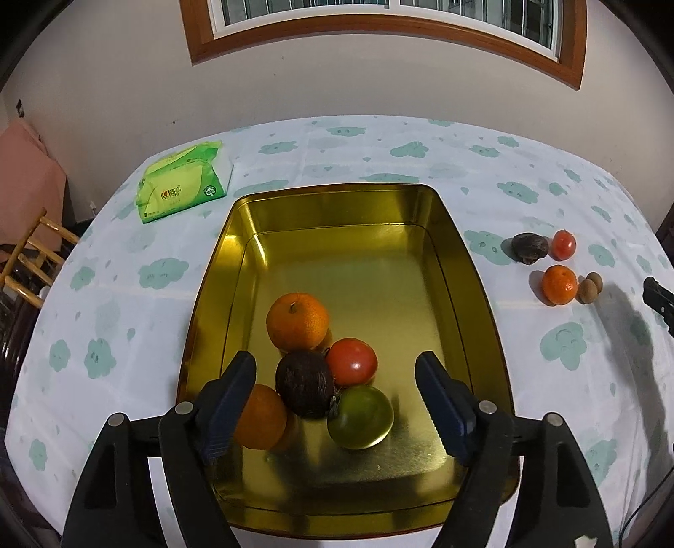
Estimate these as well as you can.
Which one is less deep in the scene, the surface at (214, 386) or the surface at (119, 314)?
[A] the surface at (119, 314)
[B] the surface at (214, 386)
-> B
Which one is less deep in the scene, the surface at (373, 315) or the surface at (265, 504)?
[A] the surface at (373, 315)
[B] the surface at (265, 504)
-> B
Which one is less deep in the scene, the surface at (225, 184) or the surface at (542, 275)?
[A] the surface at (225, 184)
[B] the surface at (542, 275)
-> B
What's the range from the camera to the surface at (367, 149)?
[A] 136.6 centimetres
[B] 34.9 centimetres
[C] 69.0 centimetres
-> B
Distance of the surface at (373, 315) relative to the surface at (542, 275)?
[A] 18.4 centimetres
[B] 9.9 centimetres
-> A
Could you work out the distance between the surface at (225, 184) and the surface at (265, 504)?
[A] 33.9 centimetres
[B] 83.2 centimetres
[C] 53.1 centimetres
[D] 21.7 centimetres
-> A
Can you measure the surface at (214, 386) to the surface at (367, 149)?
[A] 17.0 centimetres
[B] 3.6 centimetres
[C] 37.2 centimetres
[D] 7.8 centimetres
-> C
